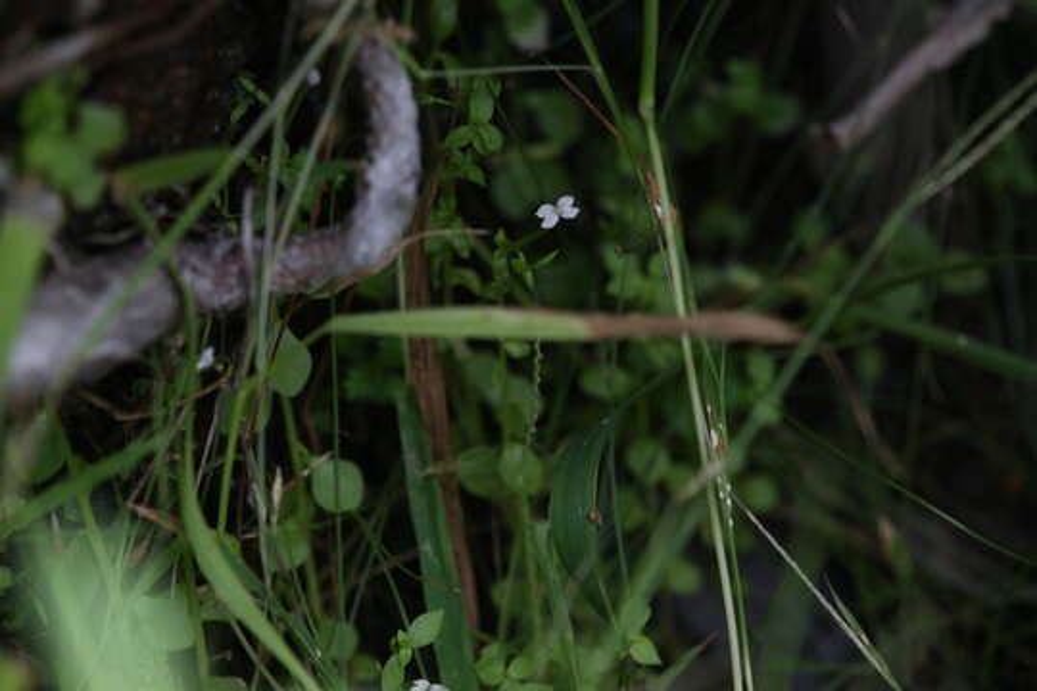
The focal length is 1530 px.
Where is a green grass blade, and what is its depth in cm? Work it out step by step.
Position in the image: (555, 325)
Edges: (310, 336), (797, 333)
Size in the image = sqrt((797 - 310)^2 + (336 - 333)^2) = 487 px
Physical size ≈ 10.2 cm
Distance from the camera = focal length * physical size / size in the image = 1530 * 10.2 / 487 = 32.0 cm
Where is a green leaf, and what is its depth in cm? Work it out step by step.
Position in the image: (580, 507)
Edges: (582, 432), (592, 603)
Size in the image = sqrt((592 - 582)^2 + (603 - 432)^2) = 171 px
Physical size ≈ 4.3 cm
Distance from the camera = focal length * physical size / size in the image = 1530 * 4.3 / 171 = 38.5 cm
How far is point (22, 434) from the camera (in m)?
0.33
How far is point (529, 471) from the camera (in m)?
0.45
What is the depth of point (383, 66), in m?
0.34
